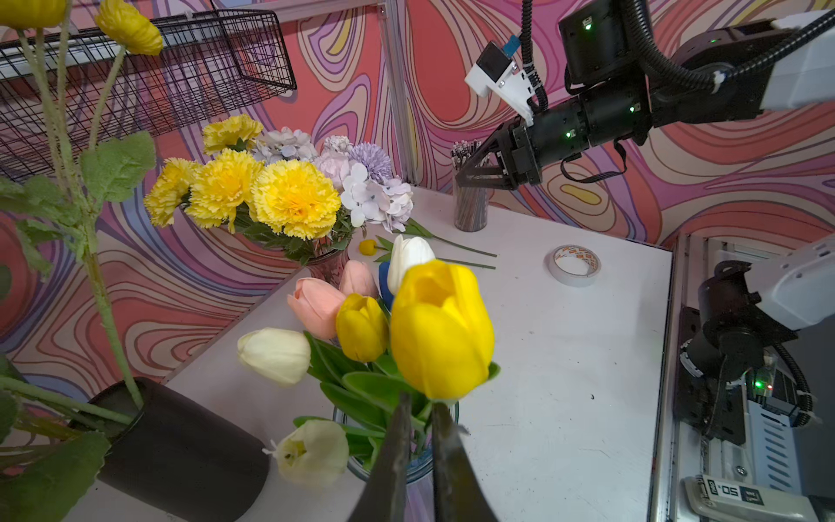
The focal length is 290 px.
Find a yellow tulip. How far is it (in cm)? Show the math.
Location: (361, 318)
Endpoints: (358, 294), (366, 362)
Size in pixels = √((366 − 358)² + (362 − 294)²) = 68 px
True size ≈ 4.1 cm
Distance = focal length × true size / size in pixels = 290 × 4.1 / 68 = 17.5 cm
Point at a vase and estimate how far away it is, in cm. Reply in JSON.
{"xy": [184, 461], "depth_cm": 29.4}
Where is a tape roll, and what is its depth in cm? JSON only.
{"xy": [569, 276], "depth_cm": 56.3}
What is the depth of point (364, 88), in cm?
75.4
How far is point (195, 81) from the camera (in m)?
0.471
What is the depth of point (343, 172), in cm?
32.8
